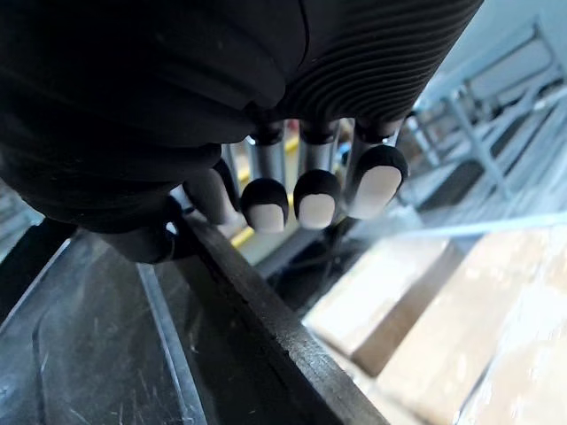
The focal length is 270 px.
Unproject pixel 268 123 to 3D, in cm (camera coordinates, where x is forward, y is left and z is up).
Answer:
(9.3, 0.3, 3.5)

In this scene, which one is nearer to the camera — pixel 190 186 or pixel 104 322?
pixel 190 186

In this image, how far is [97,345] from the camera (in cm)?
13.3

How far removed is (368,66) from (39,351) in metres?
0.222

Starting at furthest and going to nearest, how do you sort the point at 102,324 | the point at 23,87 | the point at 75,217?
the point at 102,324
the point at 75,217
the point at 23,87

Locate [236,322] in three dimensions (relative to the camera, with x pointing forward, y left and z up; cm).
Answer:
(8.0, 1.2, -2.9)

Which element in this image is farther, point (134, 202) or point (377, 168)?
point (377, 168)

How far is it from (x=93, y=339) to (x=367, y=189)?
152mm

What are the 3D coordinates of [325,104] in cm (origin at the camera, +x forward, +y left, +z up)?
(7.9, -1.4, 3.5)

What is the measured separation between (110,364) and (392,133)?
150 millimetres

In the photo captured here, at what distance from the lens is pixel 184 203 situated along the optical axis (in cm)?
10.4

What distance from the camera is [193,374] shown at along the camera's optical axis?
0.082m

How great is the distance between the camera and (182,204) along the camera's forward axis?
4.10 inches

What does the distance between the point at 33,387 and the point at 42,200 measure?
0.517ft

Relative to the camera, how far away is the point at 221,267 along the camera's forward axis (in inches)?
3.50

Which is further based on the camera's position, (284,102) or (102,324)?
(102,324)

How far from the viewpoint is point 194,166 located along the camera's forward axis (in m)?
0.063

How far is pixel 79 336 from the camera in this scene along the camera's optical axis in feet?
0.480

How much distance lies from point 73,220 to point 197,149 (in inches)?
1.40

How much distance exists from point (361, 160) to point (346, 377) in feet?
0.232

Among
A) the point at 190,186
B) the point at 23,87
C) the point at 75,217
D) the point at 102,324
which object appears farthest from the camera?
the point at 102,324

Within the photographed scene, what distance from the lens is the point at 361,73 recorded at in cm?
6.6

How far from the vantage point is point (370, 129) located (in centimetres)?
9.3
